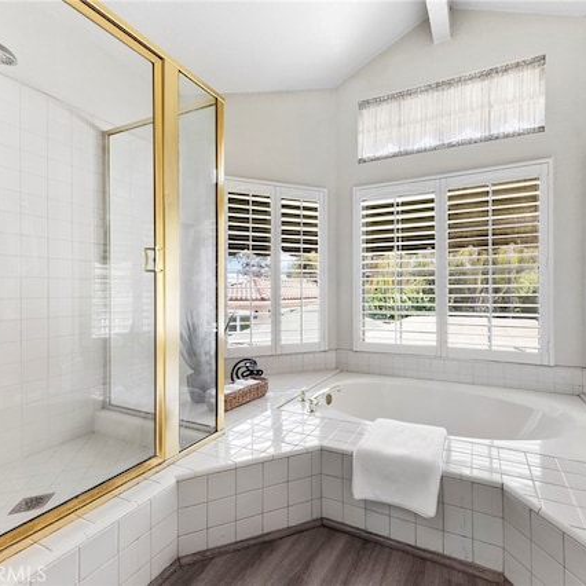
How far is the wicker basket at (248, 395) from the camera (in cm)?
232.0
